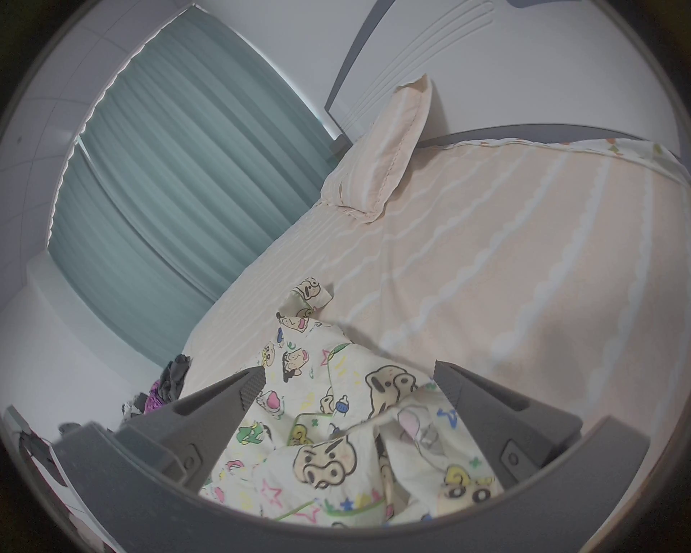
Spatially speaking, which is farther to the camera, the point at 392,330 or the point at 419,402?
the point at 392,330

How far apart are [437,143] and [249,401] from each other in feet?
2.441

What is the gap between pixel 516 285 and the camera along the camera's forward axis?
0.133m

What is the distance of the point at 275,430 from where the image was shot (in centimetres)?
15.3

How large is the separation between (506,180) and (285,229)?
153.0 centimetres

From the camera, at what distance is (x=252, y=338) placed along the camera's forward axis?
0.399m

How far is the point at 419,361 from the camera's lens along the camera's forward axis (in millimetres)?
148

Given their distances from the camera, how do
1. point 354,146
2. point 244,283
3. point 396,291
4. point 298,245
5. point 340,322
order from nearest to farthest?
point 396,291 < point 340,322 < point 298,245 < point 354,146 < point 244,283

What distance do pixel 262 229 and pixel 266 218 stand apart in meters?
0.104

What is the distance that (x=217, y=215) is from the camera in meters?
1.304

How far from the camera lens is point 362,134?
0.850m

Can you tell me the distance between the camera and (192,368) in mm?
618

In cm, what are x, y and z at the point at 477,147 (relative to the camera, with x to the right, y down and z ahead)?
(32.2, -31.4, 33.7)

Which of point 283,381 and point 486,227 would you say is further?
point 283,381

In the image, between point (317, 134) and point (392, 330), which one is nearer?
point (392, 330)

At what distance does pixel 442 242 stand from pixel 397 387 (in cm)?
18.8

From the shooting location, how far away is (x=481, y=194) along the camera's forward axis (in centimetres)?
23.7

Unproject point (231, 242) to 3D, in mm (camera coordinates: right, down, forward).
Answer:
(-966, -292, 1429)

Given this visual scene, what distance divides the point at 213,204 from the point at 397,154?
148.7cm

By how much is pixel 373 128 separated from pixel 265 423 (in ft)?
2.196

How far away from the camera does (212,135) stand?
3.344 ft

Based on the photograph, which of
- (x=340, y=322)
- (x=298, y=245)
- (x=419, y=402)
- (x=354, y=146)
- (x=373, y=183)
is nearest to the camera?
(x=419, y=402)

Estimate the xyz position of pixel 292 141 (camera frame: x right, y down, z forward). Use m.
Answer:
(-0.420, -1.069, 1.247)
